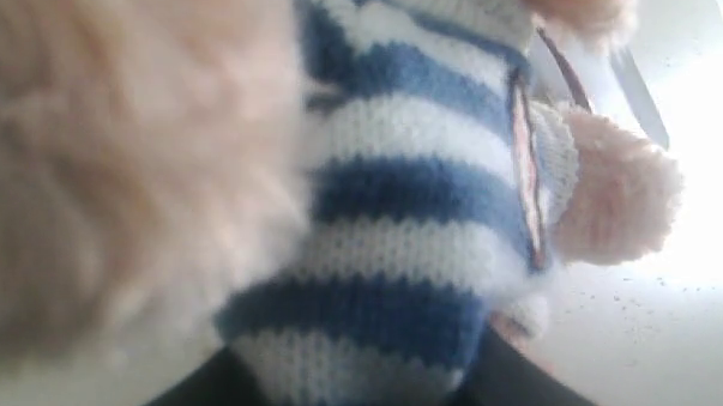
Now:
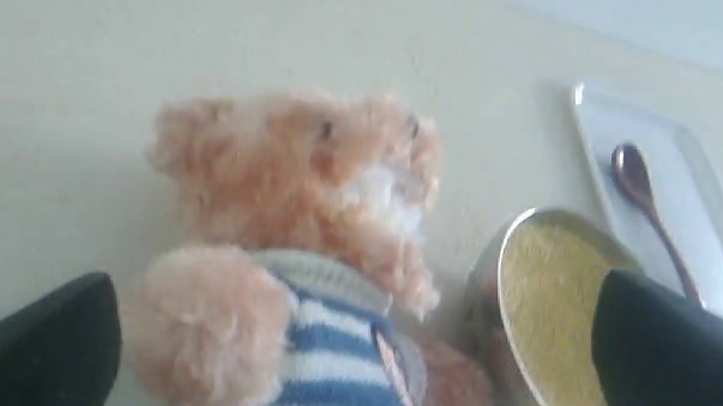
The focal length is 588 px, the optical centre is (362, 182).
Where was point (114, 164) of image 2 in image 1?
out of view
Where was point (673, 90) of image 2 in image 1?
out of view
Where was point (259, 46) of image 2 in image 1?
out of view
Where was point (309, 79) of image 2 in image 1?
out of view
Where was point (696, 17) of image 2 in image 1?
out of view
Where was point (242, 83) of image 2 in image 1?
out of view
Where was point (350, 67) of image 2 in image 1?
out of view
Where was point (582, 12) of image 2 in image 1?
out of view
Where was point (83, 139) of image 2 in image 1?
out of view
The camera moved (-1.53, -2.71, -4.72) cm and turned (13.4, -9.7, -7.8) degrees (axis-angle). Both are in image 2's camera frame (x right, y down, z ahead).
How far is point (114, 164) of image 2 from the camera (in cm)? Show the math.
In image 1: out of view, so can't triangulate
Depth by eye ≈ 31.9 cm
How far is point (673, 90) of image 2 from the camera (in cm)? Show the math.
In image 1: out of view, so can't triangulate
Depth by eye ≈ 72.4 cm
